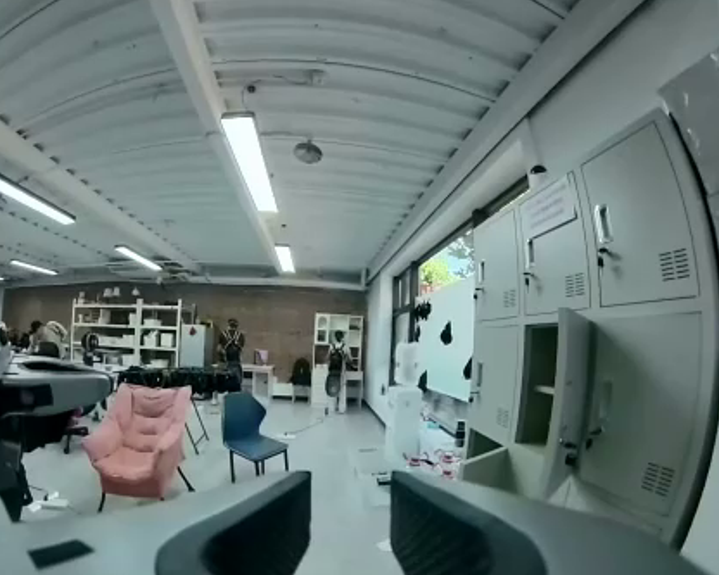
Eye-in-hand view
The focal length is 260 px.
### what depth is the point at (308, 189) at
approximately 2.74 metres

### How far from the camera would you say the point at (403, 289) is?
approximately 4.53 metres

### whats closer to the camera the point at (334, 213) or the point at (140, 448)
the point at (140, 448)

